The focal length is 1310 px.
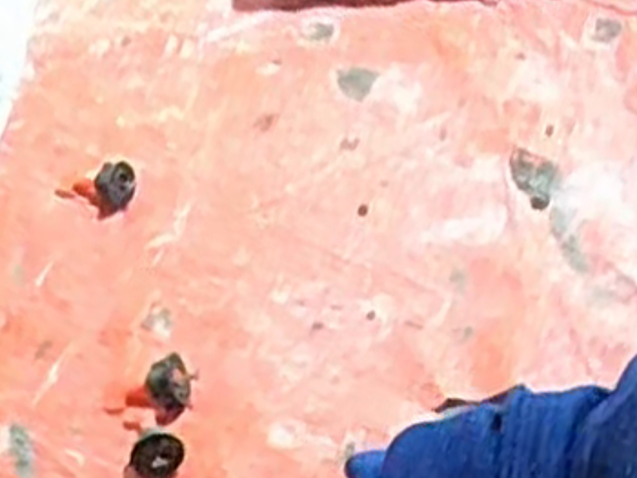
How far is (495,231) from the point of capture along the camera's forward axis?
1022 mm

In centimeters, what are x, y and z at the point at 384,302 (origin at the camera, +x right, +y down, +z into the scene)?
(4.8, 4.6, 94.9)

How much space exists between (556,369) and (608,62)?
0.411 meters

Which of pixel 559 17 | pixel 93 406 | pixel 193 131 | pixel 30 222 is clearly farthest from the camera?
pixel 559 17

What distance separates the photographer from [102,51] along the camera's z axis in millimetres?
1199

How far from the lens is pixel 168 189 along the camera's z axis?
3.443ft

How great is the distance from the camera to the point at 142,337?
3.070 feet

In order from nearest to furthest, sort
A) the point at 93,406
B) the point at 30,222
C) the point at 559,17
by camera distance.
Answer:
the point at 93,406 → the point at 30,222 → the point at 559,17

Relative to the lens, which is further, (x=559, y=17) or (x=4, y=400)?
(x=559, y=17)

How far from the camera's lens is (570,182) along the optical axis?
1066mm

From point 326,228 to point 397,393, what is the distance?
19.8cm

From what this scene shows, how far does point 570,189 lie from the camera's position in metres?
1.053

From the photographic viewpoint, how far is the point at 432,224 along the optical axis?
103.5 cm

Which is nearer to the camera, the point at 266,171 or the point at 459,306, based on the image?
the point at 459,306

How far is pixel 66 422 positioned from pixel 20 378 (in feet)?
0.169

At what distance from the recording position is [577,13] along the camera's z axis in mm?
1249

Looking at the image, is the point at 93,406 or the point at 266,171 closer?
the point at 93,406

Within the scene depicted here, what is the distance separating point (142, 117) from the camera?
1136mm

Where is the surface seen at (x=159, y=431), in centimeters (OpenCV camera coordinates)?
(-10.2, 12.5, 85.0)

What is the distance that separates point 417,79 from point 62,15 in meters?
0.320

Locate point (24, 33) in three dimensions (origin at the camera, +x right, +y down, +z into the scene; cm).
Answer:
(-27.3, -19.1, 126.3)

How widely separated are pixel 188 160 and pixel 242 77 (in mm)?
123

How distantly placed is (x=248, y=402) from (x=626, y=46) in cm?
55.1
